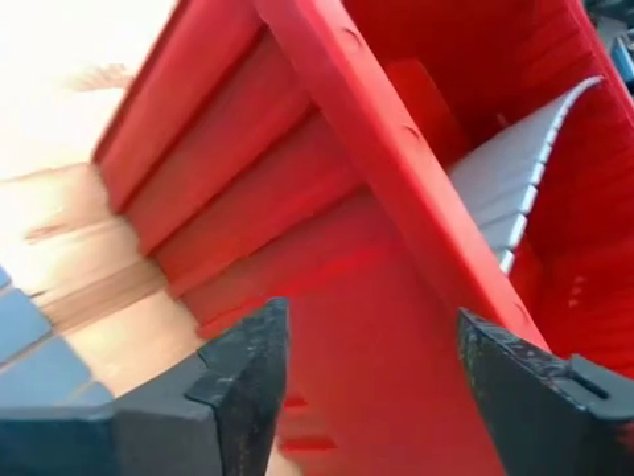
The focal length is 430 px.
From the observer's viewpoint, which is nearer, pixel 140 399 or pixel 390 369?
pixel 140 399

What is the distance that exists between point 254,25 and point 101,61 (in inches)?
8.65

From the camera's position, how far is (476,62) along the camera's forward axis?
0.502 metres

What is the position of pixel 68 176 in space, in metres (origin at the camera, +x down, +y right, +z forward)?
(-0.037, -0.151, 0.264)

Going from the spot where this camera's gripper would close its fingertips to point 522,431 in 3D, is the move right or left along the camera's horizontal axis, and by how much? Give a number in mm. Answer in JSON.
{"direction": "right", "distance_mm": 23}

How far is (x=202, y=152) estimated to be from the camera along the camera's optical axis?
7.44 inches

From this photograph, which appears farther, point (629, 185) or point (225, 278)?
point (629, 185)

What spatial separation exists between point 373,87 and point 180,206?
0.437ft

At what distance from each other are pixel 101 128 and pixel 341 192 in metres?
0.214

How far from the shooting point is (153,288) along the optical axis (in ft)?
0.894

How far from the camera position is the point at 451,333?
0.144 metres

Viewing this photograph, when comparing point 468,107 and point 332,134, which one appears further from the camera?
point 468,107

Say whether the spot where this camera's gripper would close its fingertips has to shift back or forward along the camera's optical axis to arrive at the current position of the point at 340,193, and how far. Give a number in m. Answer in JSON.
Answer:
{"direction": "forward", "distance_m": 0.038}

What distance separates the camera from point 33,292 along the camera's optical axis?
0.231 metres

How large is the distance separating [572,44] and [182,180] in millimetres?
439

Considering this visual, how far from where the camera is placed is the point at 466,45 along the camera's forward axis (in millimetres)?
497

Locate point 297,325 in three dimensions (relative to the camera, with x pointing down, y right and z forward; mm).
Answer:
(41, -9, 201)

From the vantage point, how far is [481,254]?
0.130 m

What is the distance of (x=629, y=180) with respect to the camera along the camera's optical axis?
46.0cm

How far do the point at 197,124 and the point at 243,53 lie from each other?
4.8 centimetres

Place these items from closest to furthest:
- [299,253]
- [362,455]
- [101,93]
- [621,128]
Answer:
[299,253]
[362,455]
[101,93]
[621,128]

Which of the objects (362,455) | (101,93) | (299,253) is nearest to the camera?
(299,253)

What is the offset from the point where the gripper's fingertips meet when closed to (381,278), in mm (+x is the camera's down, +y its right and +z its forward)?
(-6, 10, 44)

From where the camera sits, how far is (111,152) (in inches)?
9.78

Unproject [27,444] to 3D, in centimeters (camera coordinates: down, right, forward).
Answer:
(1.8, -2.6, 3.8)

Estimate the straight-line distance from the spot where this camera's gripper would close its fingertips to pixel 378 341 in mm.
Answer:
66

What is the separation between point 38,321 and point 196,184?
0.381 feet
